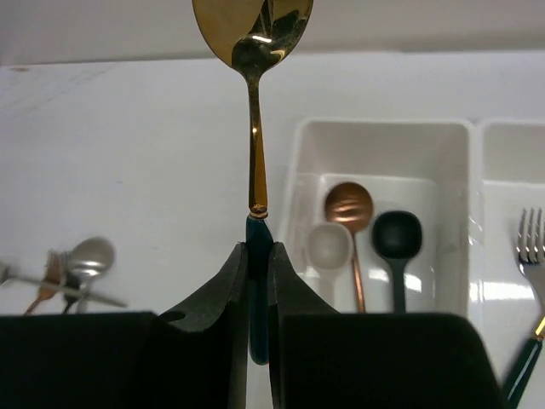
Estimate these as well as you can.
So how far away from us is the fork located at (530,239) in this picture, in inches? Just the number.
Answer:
11.8
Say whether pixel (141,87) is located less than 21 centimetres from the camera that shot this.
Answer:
No
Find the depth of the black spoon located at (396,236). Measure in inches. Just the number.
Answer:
11.9
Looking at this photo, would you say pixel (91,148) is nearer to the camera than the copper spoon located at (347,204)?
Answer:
No
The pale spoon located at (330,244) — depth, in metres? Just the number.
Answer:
0.313
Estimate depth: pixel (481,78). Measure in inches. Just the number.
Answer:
14.5
